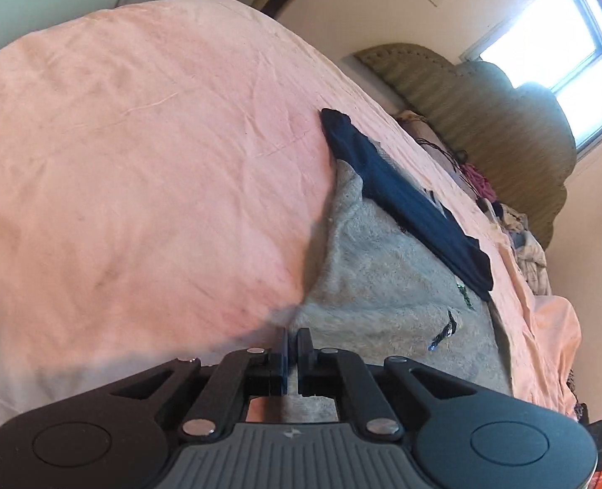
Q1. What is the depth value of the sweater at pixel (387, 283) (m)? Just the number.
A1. 0.260

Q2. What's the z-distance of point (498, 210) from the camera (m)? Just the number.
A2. 1.513

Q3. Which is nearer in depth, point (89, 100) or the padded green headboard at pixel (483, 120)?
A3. point (89, 100)

